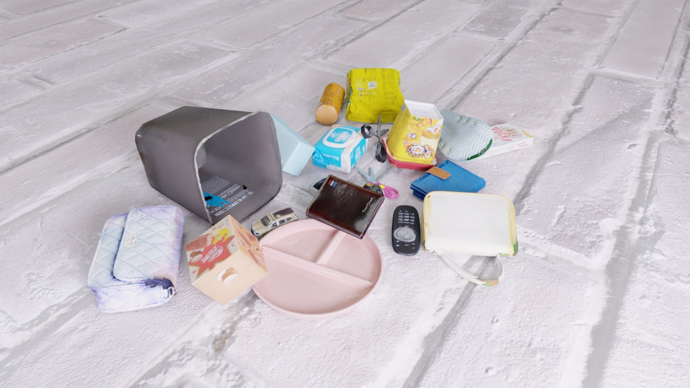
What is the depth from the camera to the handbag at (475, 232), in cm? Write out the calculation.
Edges: (422, 238), (517, 238)
True span parallel to the image plane ≈ 16.8 cm
Apparent span = 517 − 422 = 95 px
Focal length ≈ 490 px
Distance from the camera = focal length × true span / apparent span = 490 × 16.8 / 95 = 86.7 cm
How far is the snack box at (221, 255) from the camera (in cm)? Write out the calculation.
Edges: (192, 285), (257, 238)
True span parallel to the image plane ≈ 12.8 cm
Apparent span = √((257 − 192)² + (285 − 238)²) = 80 px
Distance from the camera = focal length × true span / apparent span = 490 × 12.8 / 80 = 78.4 cm
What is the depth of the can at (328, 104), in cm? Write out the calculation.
Edges: (338, 83), (322, 124)
True span parallel to the image plane ≈ 11.6 cm
Apparent span = √((338 − 322)² + (124 − 83)²) = 44 px
Distance from the camera = focal length × true span / apparent span = 490 × 11.6 / 44 = 129.2 cm
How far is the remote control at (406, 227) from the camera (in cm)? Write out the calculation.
Edges: (406, 205), (406, 255)
True span parallel to the image plane ≈ 9.3 cm
Apparent span = 255 − 205 = 50 px
Distance from the camera = focal length × true span / apparent span = 490 × 9.3 / 50 = 91.1 cm
